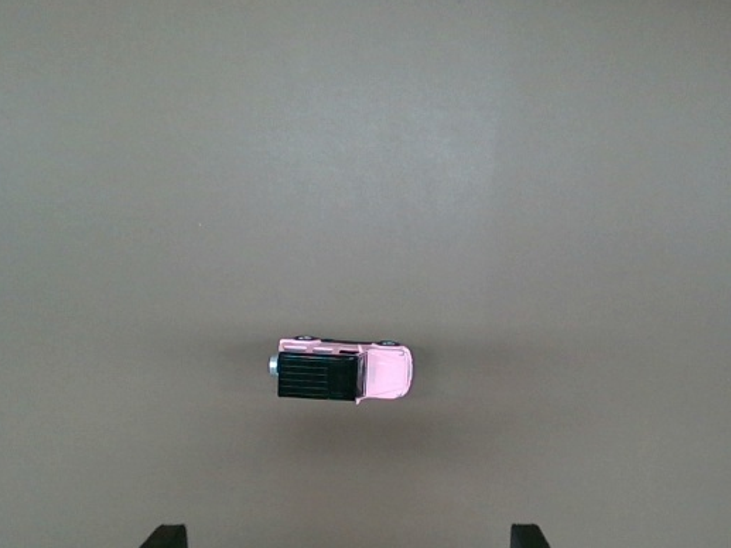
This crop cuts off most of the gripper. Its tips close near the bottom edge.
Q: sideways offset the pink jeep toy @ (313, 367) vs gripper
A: Left 54 mm
